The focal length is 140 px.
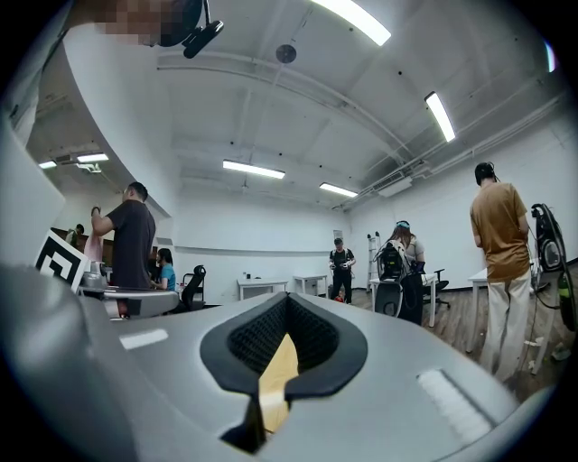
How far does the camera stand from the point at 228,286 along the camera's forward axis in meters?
6.972

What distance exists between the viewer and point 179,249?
244.70 inches

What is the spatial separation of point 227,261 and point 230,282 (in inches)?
48.51

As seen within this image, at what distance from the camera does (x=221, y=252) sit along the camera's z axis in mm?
6860

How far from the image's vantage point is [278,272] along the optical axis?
24.884ft

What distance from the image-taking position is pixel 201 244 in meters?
6.517

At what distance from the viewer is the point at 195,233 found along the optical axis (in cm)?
641.5

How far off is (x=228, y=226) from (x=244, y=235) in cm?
91.2

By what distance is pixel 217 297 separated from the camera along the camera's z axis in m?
6.821

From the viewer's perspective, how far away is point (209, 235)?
6621mm

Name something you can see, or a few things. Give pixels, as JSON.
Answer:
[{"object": "tabletop", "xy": [276, 380]}]

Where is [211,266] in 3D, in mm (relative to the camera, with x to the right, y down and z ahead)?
(-3947, 1825, 6738)

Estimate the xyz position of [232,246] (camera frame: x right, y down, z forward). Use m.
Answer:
(-2.794, 0.751, 6.948)
